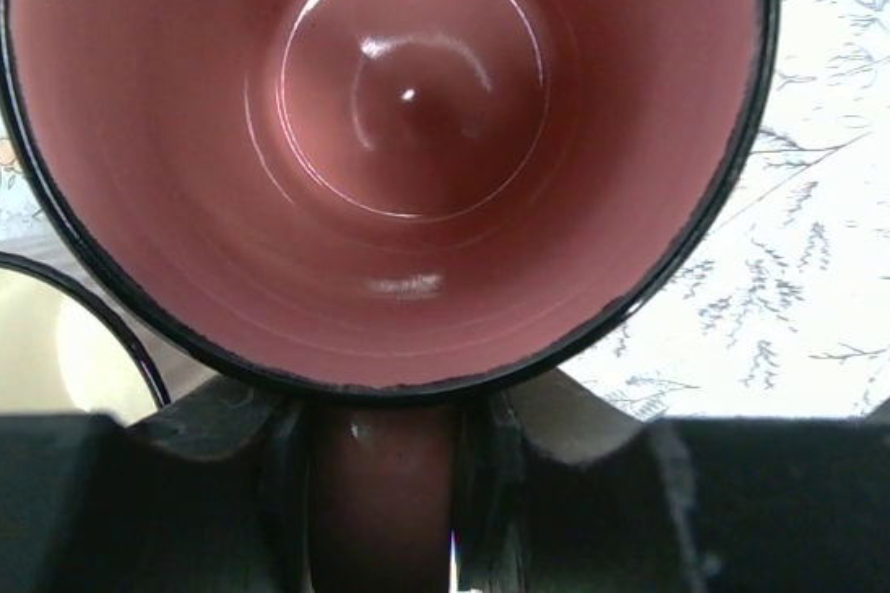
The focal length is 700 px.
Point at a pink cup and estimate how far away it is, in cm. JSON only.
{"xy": [388, 90], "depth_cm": 13.9}
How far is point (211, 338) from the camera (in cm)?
8.8
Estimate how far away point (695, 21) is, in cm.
8.5
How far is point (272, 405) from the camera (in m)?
0.080
